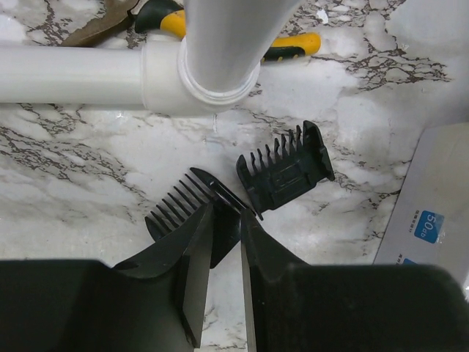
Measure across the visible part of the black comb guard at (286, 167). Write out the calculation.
Actual size: about 4.9 cm
Edge pixels: (246, 190), (325, 147)
Apparent size = sqrt((325 - 246)^2 + (190 - 147)^2) = 90 px
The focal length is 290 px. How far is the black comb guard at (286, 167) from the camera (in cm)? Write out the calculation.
Depth = focal length * actual size / apparent size = 290 * 4.9 / 90 = 15.8 cm
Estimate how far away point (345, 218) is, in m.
0.182
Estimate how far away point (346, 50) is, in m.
0.169
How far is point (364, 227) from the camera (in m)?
0.184
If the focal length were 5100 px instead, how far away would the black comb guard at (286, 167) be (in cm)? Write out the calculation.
Depth = focal length * actual size / apparent size = 5100 * 4.9 / 90 = 277.7 cm
